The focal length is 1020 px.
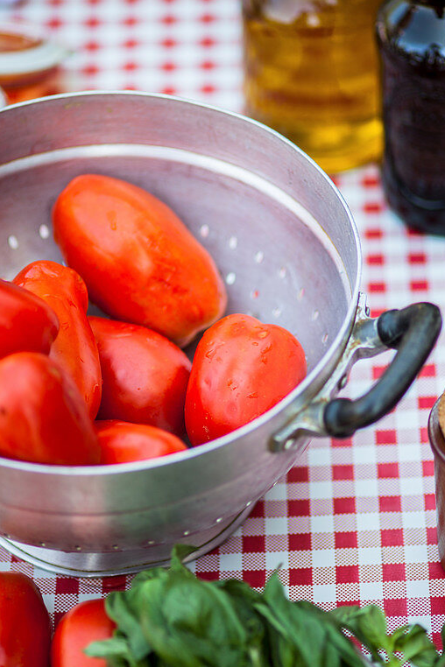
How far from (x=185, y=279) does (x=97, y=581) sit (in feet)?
0.78

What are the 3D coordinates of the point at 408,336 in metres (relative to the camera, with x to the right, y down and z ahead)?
(0.11, 0.00, 0.61)

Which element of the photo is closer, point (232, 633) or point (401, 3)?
point (232, 633)

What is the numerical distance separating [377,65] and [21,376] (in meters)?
0.56

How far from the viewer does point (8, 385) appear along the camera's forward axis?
58 centimetres

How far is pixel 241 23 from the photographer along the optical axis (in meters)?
1.08

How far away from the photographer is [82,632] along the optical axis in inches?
24.3

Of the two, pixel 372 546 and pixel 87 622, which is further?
pixel 372 546

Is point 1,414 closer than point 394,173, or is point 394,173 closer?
point 1,414

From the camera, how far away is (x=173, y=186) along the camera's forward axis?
871 mm

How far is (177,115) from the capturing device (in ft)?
2.72

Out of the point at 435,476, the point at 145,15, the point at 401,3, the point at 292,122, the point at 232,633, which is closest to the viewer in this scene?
the point at 232,633

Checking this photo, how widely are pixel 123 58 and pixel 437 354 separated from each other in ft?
1.84

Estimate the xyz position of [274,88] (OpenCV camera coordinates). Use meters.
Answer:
(0.05, -0.25, 1.04)

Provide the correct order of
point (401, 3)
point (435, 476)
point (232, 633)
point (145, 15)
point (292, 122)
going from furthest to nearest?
point (145, 15) → point (292, 122) → point (401, 3) → point (435, 476) → point (232, 633)

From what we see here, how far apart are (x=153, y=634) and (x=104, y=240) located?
0.34 m

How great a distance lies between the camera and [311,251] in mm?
803

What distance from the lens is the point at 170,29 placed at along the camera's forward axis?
49.2 inches

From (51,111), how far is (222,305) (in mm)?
211

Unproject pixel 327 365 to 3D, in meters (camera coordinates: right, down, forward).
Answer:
(0.06, 0.02, 0.62)

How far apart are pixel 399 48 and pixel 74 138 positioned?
29 centimetres

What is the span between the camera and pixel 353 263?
2.26ft

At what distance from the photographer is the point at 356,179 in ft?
3.48
